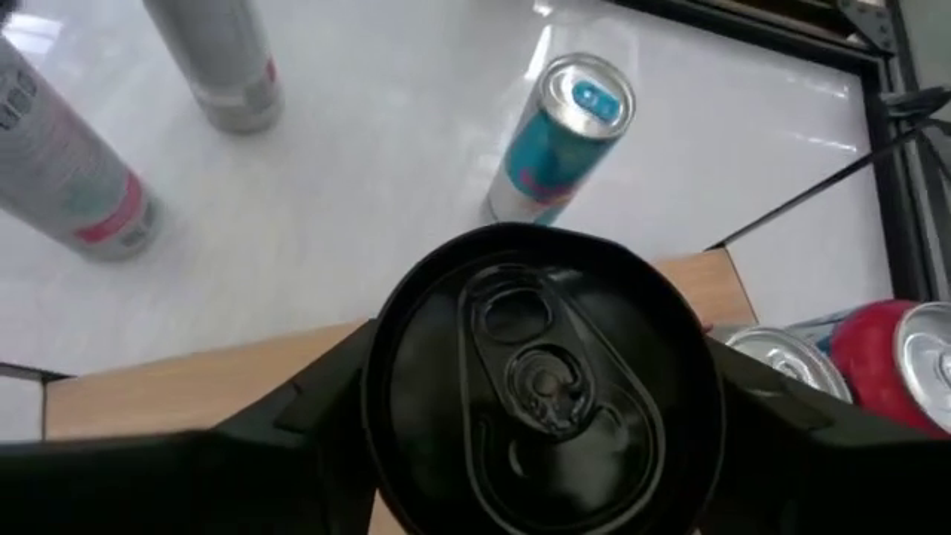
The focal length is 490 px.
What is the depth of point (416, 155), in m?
0.360
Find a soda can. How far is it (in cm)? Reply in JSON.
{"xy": [75, 192], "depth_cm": 23.3}
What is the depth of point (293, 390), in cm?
7.2
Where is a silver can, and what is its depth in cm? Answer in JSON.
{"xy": [780, 349], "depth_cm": 17.4}
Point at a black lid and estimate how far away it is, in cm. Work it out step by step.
Position in the image: (543, 384)
Endpoints: (364, 378), (716, 378)
Size in the image = 716 - 364 = 352 px
True size ≈ 5.7 cm
Distance = focal length · true size / size in the image = 490 · 5.7 / 352 = 7.9 cm
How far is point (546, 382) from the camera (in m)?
0.077
